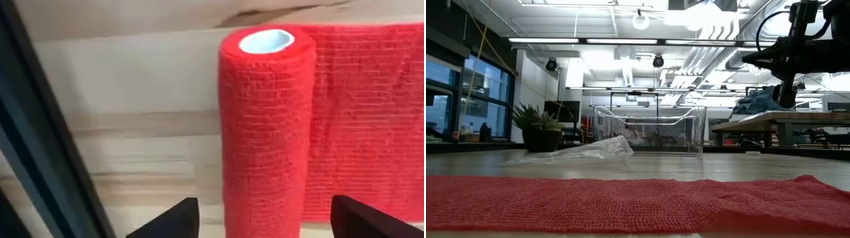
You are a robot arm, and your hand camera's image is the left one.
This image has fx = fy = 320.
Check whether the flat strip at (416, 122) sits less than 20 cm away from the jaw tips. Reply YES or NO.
YES
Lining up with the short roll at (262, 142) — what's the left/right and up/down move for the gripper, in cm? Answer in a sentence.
The planar move that aligns the end effector with the short roll at (262, 142) is 0.3 cm to the left and 2.3 cm up.
